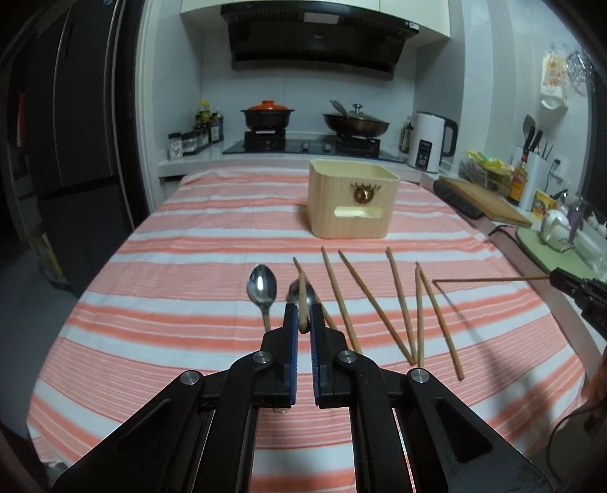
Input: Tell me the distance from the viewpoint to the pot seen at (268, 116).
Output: 89.5 cm
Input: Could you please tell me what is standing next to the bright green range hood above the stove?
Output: The range hood above the stove is actually black, not bright green.
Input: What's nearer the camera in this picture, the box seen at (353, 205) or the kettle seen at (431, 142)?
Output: the box
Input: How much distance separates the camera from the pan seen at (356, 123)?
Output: 87.5 cm
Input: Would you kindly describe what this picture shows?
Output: A black two-fingered gripper reaches over a table with a striped cloth, where spoons, several wooden sticks and a pale box lie, with a kitchen stove and cookware behind.
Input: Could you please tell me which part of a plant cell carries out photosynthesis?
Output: Photosynthesis takes place in the chloroplasts.
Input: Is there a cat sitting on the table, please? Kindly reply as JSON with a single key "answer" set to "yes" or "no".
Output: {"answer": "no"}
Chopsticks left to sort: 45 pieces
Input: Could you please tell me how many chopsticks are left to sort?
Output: 45 pieces
